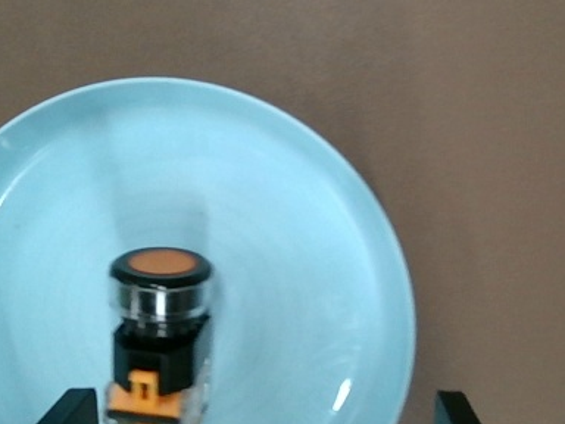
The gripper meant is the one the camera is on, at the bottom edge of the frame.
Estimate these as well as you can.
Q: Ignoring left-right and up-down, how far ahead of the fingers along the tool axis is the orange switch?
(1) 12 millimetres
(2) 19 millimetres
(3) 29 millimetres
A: 3
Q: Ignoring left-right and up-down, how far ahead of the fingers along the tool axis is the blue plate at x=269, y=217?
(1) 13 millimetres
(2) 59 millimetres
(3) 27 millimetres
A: 2
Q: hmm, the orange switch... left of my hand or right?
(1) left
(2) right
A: 1
